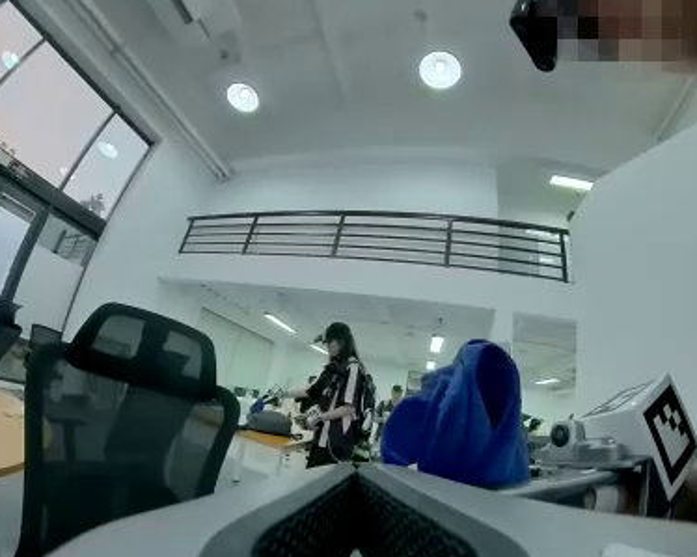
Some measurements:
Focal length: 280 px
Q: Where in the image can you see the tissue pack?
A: Not visible.
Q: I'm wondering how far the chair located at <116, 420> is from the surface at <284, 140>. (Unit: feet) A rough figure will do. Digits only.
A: 17
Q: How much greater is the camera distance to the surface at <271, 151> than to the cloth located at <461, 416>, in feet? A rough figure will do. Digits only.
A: 16
